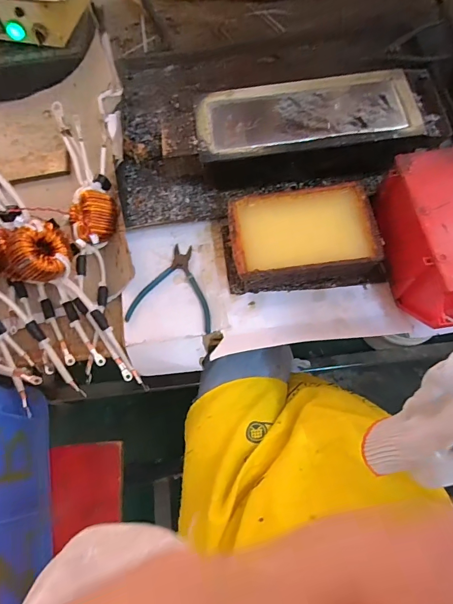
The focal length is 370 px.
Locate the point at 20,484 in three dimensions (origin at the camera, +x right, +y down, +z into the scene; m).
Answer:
(-0.274, 0.242, 0.501)

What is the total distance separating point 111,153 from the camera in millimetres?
604

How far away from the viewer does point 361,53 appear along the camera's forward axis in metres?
0.74

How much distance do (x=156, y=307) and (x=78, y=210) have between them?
0.19 metres

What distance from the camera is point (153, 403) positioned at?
3.933 feet

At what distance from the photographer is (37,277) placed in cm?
52.8

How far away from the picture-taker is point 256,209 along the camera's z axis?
55.2 cm

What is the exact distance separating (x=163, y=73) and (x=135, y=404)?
0.91m

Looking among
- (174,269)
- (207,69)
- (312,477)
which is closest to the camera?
(312,477)

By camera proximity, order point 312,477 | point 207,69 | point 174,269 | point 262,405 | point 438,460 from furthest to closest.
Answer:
point 207,69 > point 174,269 > point 262,405 > point 312,477 > point 438,460

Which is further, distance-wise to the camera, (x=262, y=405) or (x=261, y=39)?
(x=261, y=39)

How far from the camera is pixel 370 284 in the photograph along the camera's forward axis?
0.57 meters

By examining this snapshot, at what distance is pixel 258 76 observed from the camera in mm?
718

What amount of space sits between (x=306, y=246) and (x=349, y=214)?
7.7 centimetres

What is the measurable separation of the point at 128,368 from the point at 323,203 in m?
0.38

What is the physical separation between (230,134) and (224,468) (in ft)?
1.54

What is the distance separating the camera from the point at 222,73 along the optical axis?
2.373 ft

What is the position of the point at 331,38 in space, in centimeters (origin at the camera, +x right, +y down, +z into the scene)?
(21.8, -54.5, 77.3)

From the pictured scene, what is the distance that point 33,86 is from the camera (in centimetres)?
73.4

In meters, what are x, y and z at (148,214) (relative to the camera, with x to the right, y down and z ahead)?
(-0.129, -0.146, 0.624)

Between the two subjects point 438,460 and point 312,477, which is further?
point 312,477

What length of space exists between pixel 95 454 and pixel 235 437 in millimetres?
236

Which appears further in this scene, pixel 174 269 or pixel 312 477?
pixel 174 269
